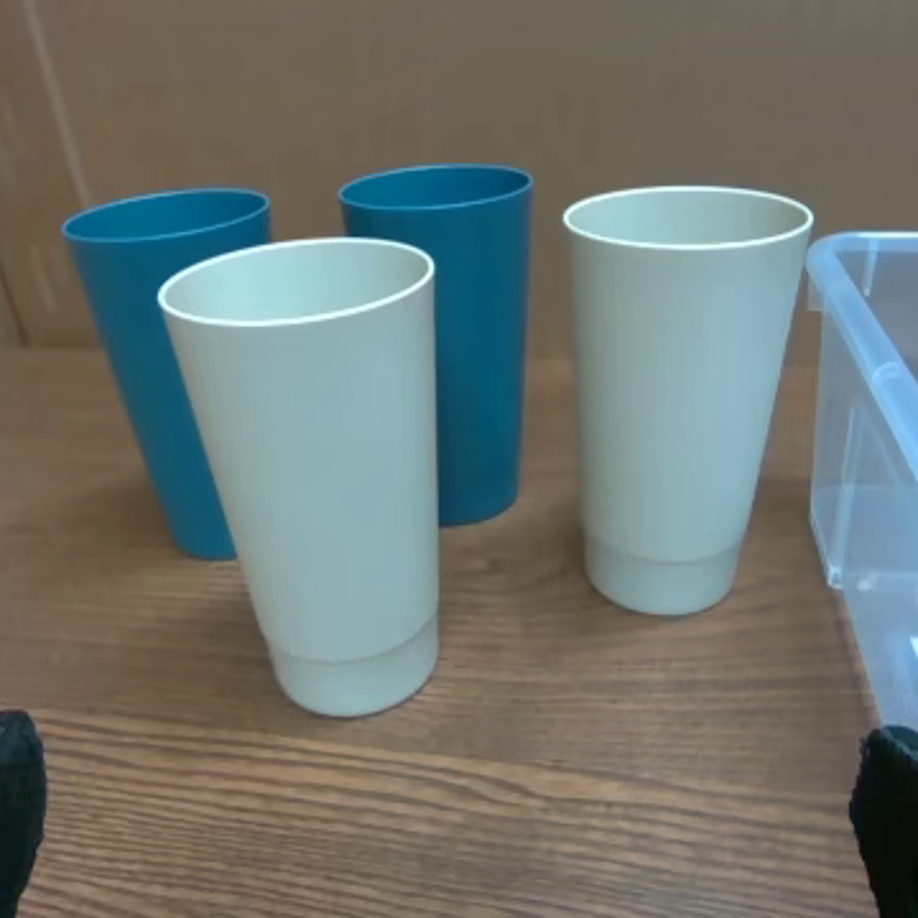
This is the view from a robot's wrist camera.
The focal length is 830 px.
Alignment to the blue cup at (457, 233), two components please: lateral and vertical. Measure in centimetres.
Right: 0.0 centimeters, up: 0.5 centimeters.
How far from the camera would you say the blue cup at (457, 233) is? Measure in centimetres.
35.1 centimeters.
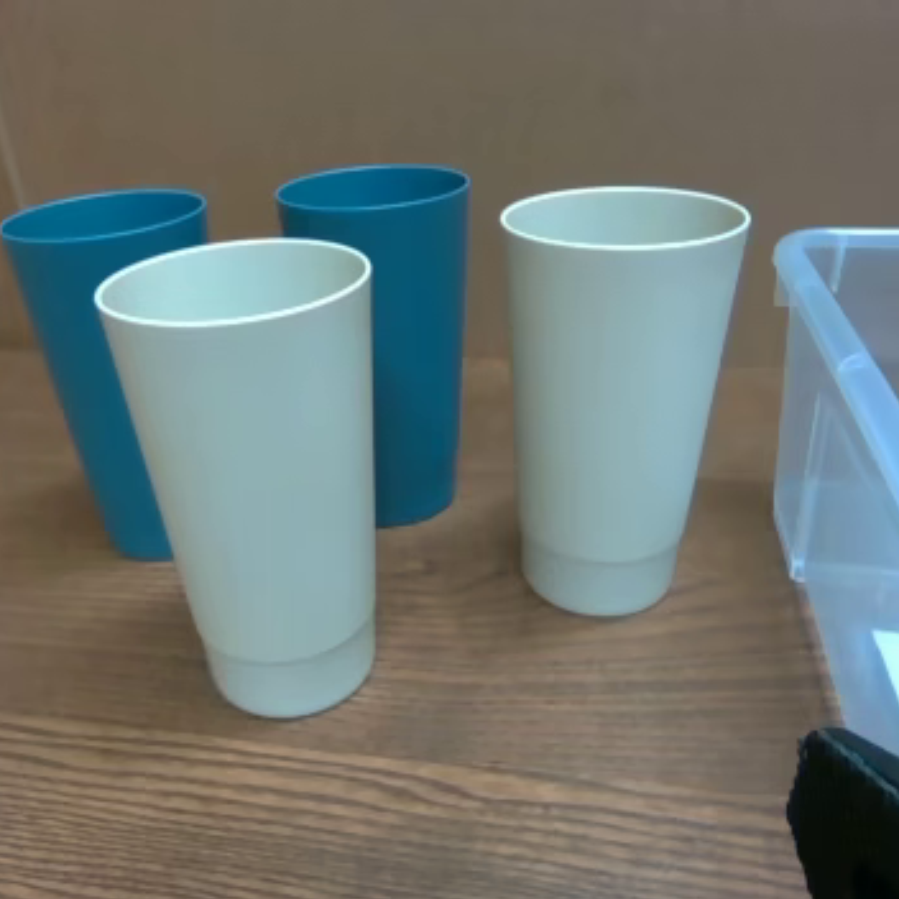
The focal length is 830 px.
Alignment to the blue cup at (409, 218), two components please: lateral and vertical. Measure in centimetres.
Right: 0.7 centimeters, up: 1.1 centimeters.
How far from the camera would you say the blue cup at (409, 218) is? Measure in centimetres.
34.9 centimeters.
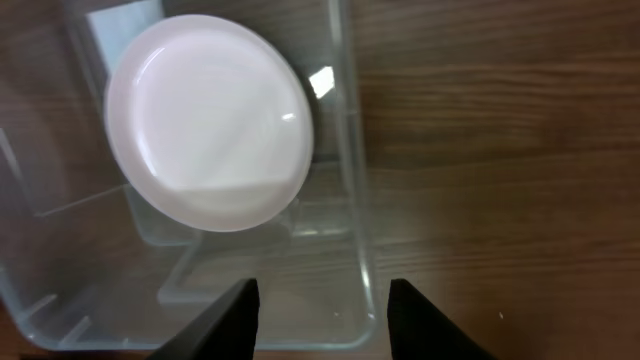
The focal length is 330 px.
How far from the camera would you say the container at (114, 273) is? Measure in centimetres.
40.3 centimeters.
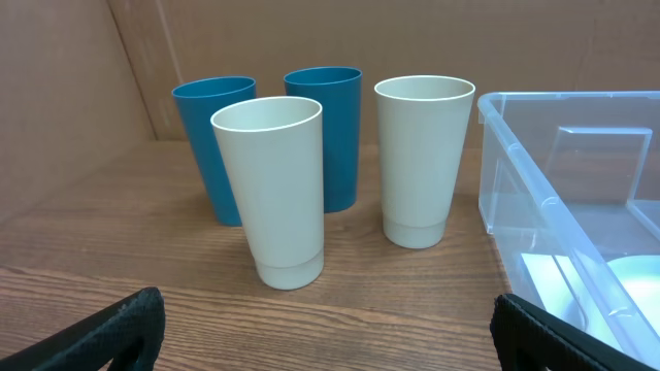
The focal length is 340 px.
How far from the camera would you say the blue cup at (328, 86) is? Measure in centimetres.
34.6 centimeters.
